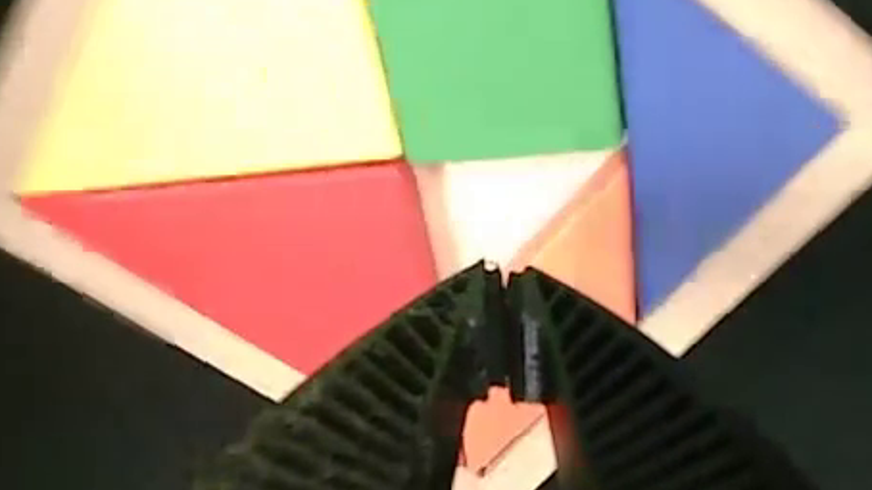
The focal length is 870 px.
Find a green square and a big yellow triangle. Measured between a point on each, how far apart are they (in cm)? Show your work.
Green square: pixel (490, 18), depth ≈ 14.2 cm
Big yellow triangle: pixel (225, 60), depth ≈ 14.8 cm
Difference in the image plane ≈ 4.6 cm
Depth difference = 14.8 − 14.2 = 0.6 cm
Distance = √(difference in the image plane² + depth difference²) = √(4.6² + 0.6²) = 4.6 cm
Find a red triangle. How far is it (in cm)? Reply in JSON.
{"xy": [298, 258], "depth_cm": 16.4}
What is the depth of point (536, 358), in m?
0.12
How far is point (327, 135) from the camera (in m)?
0.15
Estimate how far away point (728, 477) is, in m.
0.09
